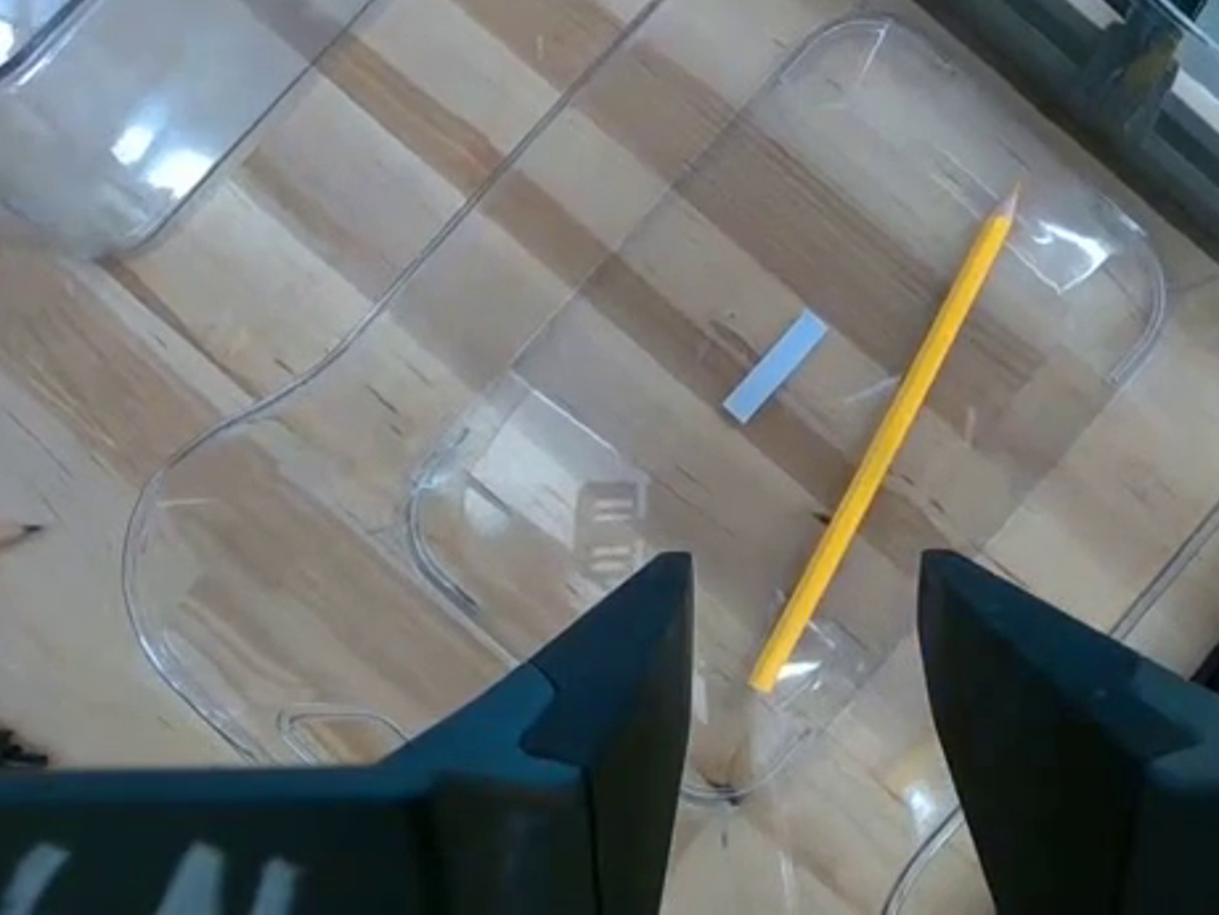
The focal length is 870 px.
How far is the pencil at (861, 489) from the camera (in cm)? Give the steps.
Actual size ≈ 17.9 cm
Edges: (757, 691), (1017, 190)
Apparent size = √((1017 - 757)² + (691 - 190)²) = 564 px
Distance = focal length · actual size / apparent size = 870 · 17.9 / 564 = 27.6 cm
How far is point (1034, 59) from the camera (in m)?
0.27
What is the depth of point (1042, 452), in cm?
27.6
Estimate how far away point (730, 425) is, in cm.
27.3
